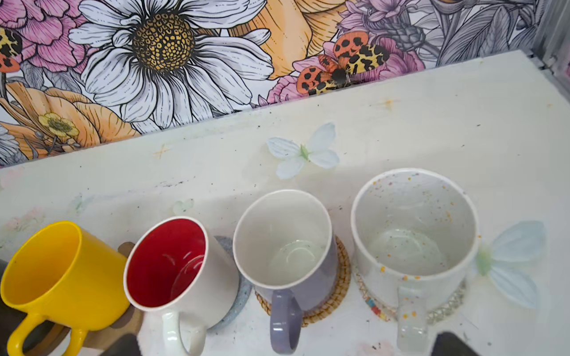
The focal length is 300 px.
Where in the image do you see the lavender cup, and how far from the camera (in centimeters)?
(288, 247), 33.0 centimeters

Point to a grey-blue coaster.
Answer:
(242, 289)

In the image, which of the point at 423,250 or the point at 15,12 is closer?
the point at 423,250

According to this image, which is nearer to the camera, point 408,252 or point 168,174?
point 408,252

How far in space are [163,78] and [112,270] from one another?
0.305m

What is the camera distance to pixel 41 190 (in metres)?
0.528

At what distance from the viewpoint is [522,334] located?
0.812ft

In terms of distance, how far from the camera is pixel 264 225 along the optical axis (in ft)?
0.980

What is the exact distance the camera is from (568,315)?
247 mm

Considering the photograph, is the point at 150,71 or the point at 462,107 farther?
the point at 150,71

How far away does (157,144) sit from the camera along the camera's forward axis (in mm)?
521

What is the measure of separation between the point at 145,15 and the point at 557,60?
0.602m

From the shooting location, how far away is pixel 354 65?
0.488 m

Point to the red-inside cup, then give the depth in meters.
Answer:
[182, 265], 0.348 meters

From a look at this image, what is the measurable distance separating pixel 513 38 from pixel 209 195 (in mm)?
514

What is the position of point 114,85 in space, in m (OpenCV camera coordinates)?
(-0.289, -0.146, 0.504)

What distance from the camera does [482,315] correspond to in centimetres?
26.1

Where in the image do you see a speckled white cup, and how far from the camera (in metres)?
(413,229), 0.301 metres

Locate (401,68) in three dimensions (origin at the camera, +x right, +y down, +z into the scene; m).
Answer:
(0.194, -0.169, 0.494)

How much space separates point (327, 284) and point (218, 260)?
0.341 ft

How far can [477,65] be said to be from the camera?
0.437 m
